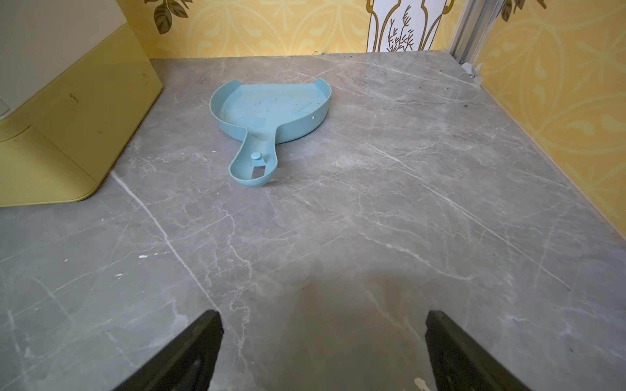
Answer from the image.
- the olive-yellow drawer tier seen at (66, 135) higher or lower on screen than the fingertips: Higher.
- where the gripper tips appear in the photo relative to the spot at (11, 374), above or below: Above.
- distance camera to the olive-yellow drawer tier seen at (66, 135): 182 mm.
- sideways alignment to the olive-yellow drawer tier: 211 mm left.
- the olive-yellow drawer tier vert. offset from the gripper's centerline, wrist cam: 49 mm up.
